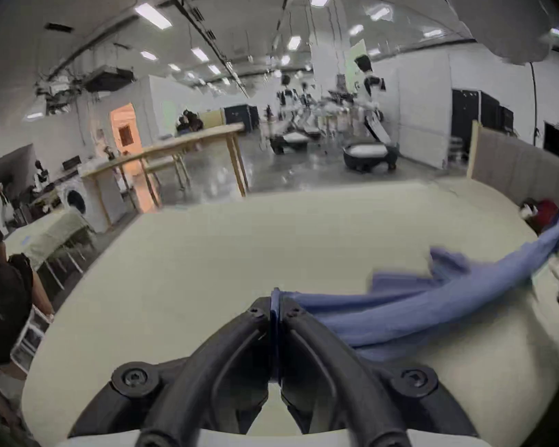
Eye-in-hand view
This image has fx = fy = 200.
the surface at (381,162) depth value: 2137 mm.
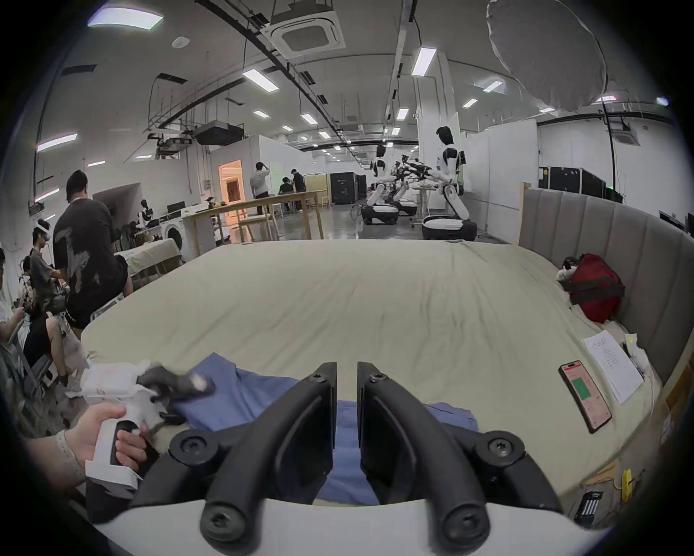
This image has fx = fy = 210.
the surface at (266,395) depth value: 270 mm.
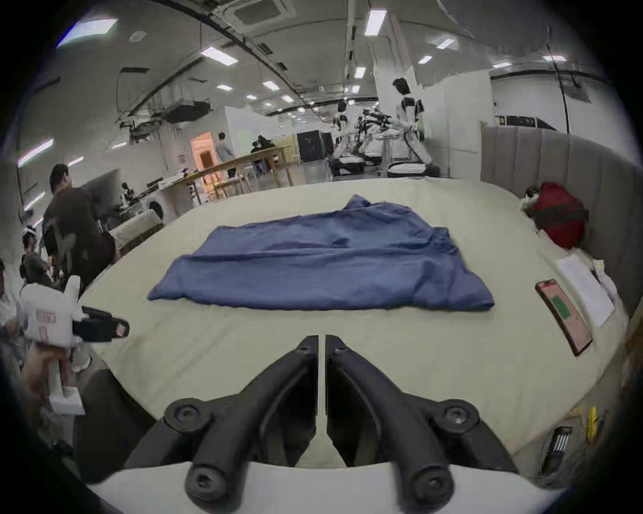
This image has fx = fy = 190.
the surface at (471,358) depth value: 149 mm.
